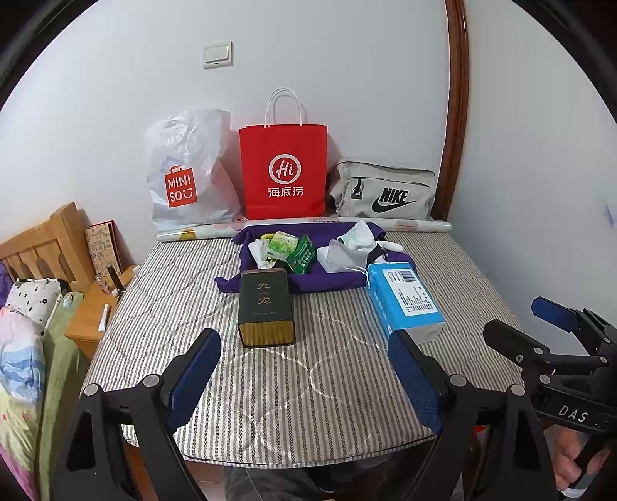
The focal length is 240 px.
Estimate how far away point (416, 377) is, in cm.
8.1
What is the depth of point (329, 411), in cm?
27.2
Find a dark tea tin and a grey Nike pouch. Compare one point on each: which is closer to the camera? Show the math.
Dark tea tin: at (266, 308), depth ≈ 33.2 cm
Grey Nike pouch: at (386, 191), depth ≈ 62.7 cm
Compare the depths: 33.2 < 62.7
Answer: dark tea tin
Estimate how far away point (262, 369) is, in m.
0.320
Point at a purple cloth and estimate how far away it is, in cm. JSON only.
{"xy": [328, 279], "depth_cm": 43.8}
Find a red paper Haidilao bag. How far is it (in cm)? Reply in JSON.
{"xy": [284, 174], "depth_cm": 59.5}
